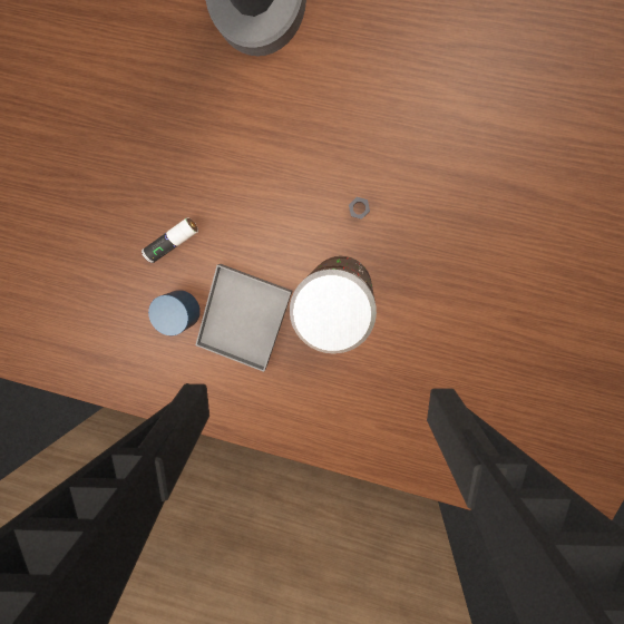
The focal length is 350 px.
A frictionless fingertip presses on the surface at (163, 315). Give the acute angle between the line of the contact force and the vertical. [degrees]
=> 0
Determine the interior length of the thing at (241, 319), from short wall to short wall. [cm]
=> 9.7
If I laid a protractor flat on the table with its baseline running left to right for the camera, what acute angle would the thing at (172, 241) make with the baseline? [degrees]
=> 31
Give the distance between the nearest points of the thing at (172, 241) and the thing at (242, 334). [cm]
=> 4.0
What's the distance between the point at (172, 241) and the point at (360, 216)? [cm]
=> 20.1
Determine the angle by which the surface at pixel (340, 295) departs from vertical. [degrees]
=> 90
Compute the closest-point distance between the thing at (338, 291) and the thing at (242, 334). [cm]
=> 2.1
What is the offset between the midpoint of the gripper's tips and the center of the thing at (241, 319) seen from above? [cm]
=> 13.2
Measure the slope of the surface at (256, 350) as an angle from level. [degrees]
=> 0
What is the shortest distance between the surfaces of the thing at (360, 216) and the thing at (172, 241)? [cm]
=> 16.4
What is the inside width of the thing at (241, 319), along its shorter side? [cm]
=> 8.3
